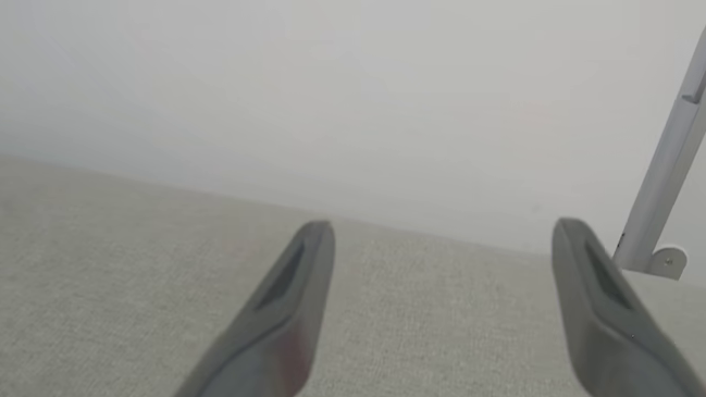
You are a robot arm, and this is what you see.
How far does the camera sit from the surface at x=361, y=124 in millimeters? Format: JSON Answer: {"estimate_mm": 554}
Looking at this photo, what's the depth of the surface at x=70, y=148 in millimeters? Format: JSON Answer: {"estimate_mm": 621}
Could you estimate how far the surface at x=207, y=308 is from the camera in millimeters? Format: JSON Answer: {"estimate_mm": 341}
Which is at a greater distance from the camera, the surface at x=651, y=9 or the surface at x=639, y=141? Format: JSON Answer: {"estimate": "surface at x=639, y=141"}
what is distance between the surface at x=369, y=50 and the surface at x=399, y=165
Answer in millimeters. Format: JSON Answer: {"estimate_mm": 128}
What distance separates the surface at x=399, y=165 from the camera in millimeters? Format: JSON Answer: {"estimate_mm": 571}
Can you estimate how far the surface at x=70, y=148 is from the surface at x=639, y=141 in millimeters? Format: JSON Answer: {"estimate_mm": 609}
How far away from the viewer does the surface at x=369, y=50 sit in millimeters? Format: JSON Answer: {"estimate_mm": 513}
